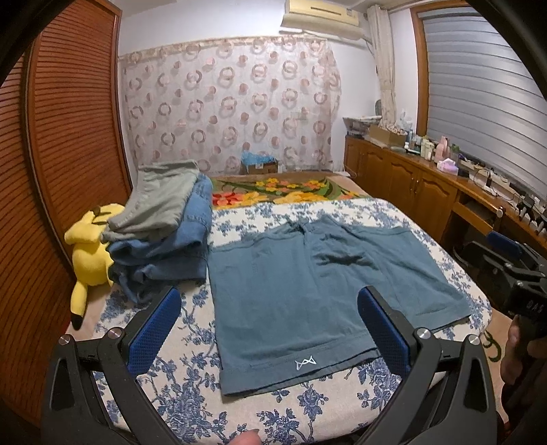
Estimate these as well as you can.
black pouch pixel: Not in this picture.
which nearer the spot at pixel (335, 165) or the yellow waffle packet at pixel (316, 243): No yellow waffle packet visible.
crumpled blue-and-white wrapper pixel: No crumpled blue-and-white wrapper in view.
bed (x, y): (191, 387)
depth reading for the small white logo at pixel (305, 362): 20 centimeters.
